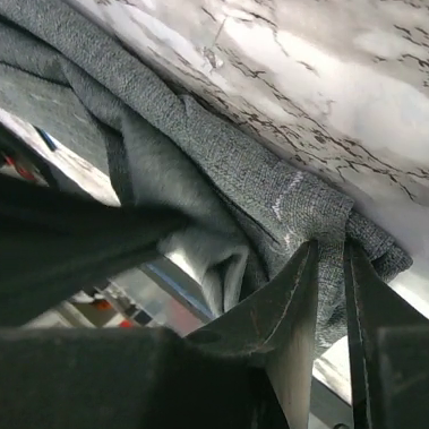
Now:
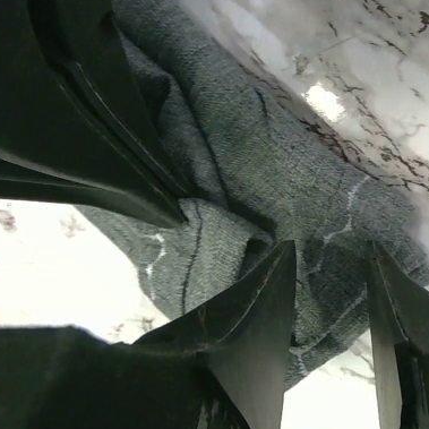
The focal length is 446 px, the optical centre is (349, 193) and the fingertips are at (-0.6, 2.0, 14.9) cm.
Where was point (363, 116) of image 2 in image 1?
[280, 99]
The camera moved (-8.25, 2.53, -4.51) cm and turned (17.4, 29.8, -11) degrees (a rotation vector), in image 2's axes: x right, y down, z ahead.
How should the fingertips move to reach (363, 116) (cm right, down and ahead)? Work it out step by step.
Match in image 1: (280, 99)
Lens distortion: small
Corrected for the turn = (280, 99) rotated by (-17.4, -29.8, 11) degrees = (11, 192)
Shift in x = 11 - 363 = -352 px
Pixels from centre = 11 - 349 = -338 px
Depth = (focal length * move right - pixels from centre * move ahead) / shift = (446 * (-8.25) - (-338) * (-4.51)) / (-352) = (-3679.5 - 1524.38) / (-352) = -5203.88 / (-352) = 14.8 cm
Right of the camera = (x - centre x) * depth / focal length = (363 - 349) * 14.8 / 446 = 0.5 cm
Down from the camera = (y - centre y) * depth / focal length = (116 - 193) * 14.8 / 446 = -2.6 cm
Offset = (right, down, depth) - fingertips = (0.5, -2.6, 14.8) - (-0.6, 2.0, 14.9) = (1.1, -4.6, -0.1) cm
Between the fingers? no
